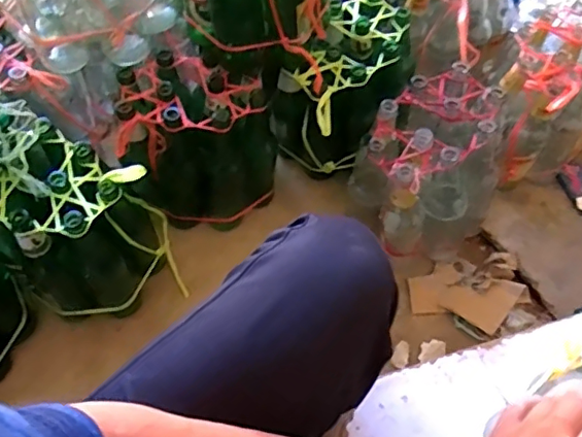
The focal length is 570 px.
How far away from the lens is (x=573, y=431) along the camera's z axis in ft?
1.391

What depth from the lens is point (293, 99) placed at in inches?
38.09

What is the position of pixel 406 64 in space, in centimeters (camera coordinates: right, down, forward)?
(19.6, -26.2, 97.4)

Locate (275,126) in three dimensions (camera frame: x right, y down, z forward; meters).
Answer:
(-0.027, -0.162, 1.009)

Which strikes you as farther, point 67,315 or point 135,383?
point 67,315

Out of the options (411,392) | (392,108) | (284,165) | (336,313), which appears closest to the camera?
(336,313)

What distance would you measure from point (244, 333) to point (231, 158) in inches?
20.21

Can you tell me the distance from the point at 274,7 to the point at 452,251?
489 mm

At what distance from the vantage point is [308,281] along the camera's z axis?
40.6 cm

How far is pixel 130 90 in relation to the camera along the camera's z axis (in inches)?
33.09

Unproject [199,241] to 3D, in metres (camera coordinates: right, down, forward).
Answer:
(-0.160, 0.041, 1.002)

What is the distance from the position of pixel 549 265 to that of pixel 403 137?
14.52 inches

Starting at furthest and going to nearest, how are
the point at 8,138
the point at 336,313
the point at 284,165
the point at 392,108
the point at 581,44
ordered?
the point at 284,165 > the point at 581,44 > the point at 392,108 > the point at 8,138 > the point at 336,313

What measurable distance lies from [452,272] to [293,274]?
644 mm

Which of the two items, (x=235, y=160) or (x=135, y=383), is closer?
(x=135, y=383)

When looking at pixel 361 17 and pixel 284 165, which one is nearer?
pixel 361 17

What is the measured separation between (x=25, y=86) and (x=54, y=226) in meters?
0.241

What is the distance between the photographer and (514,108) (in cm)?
93.5

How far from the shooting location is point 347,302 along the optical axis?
1.356 ft

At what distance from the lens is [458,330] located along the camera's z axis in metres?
0.953

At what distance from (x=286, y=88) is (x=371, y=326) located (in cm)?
56.4

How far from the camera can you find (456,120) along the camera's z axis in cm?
82.9

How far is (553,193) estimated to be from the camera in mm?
1048
